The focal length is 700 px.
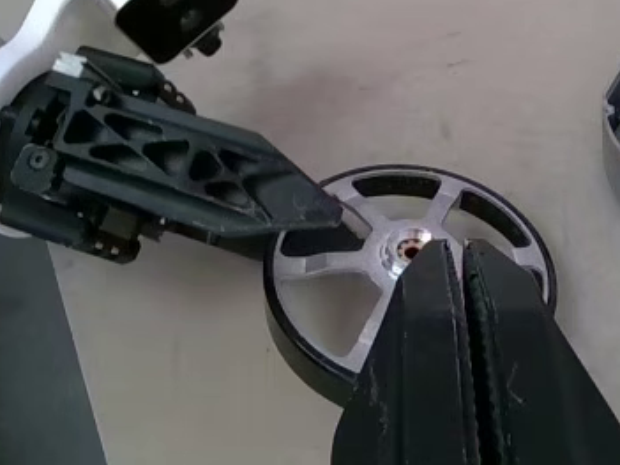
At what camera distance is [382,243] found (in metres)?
0.209

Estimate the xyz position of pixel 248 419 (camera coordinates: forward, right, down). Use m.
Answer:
(0.221, -0.018, 0.056)

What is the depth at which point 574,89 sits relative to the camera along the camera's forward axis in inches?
10.18

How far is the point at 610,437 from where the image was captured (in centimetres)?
6.7

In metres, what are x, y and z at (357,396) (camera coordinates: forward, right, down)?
(0.073, 0.005, 0.017)

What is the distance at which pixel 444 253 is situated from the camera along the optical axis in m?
0.087

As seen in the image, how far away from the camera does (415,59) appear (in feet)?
0.985

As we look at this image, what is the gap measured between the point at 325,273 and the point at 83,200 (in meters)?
0.073

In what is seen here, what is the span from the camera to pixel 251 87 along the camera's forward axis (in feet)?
1.055

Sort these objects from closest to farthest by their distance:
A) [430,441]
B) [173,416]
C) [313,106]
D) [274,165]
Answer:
[430,441]
[274,165]
[173,416]
[313,106]

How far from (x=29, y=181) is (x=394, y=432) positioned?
159mm

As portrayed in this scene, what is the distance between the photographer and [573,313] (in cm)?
20.2

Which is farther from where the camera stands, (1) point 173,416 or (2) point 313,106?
(2) point 313,106

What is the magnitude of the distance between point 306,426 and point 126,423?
0.064 metres

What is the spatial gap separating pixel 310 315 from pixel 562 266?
0.079 m

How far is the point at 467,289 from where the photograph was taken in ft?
0.275

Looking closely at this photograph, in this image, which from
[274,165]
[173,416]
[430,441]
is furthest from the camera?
[173,416]

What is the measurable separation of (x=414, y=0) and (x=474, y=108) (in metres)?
0.089

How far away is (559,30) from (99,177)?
200mm

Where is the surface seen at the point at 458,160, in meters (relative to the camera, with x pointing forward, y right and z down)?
(0.252, 0.055, -0.027)

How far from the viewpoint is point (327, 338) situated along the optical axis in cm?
21.0

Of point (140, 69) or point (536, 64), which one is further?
point (536, 64)

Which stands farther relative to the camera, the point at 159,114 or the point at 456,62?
the point at 456,62
